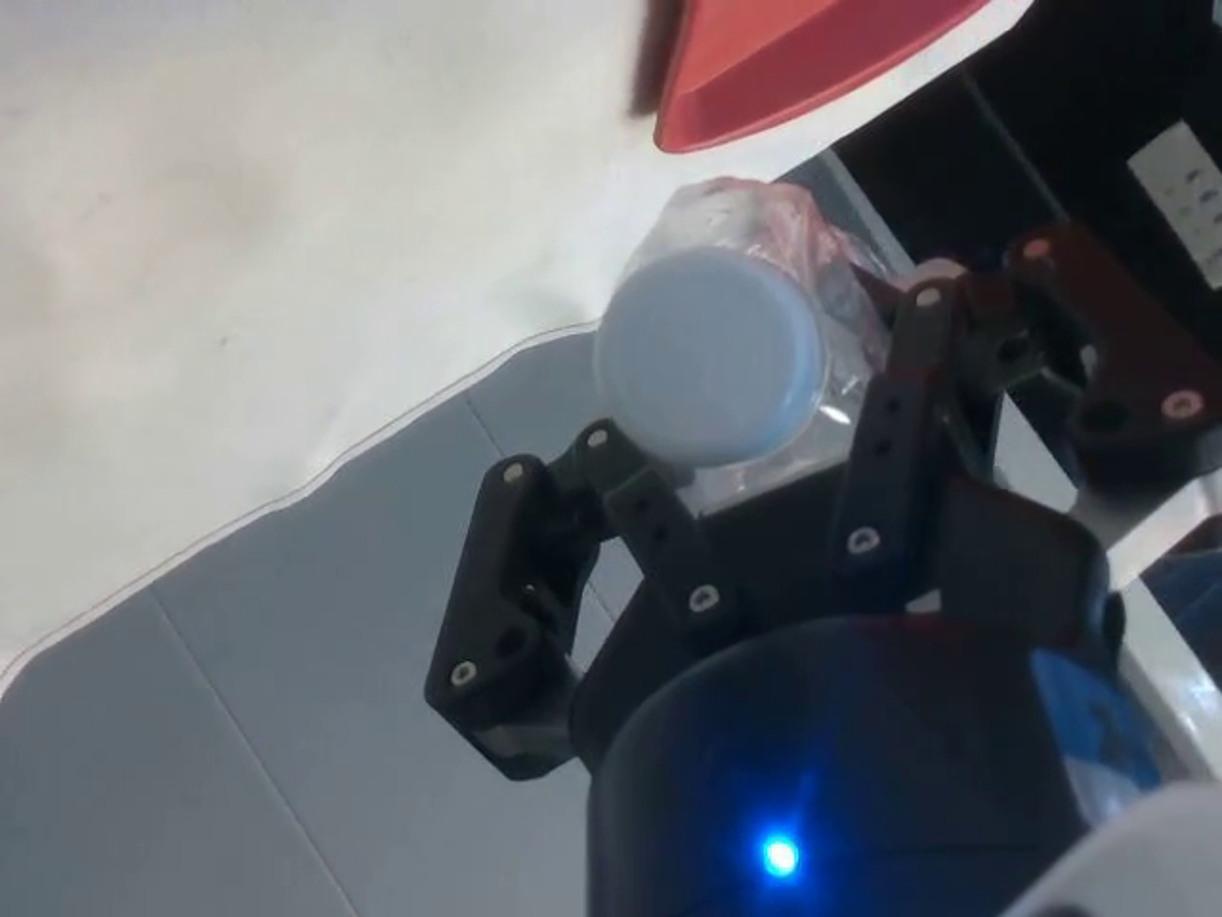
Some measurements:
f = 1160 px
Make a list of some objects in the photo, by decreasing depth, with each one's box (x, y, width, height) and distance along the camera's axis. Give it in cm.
- white power strip: [1128, 122, 94, 168], 193.6 cm
- red plastic tray: [655, 0, 332, 153], 46.5 cm

